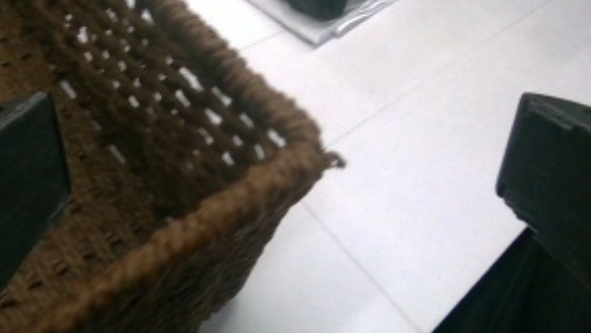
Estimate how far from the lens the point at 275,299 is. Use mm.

Roughly 213 millimetres.

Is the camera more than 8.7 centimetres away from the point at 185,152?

yes

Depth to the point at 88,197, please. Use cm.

It's roughly 20.9 centimetres from the lens.

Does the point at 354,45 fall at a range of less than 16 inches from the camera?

yes

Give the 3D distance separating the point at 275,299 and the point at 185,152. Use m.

Best guess: 0.090 metres.

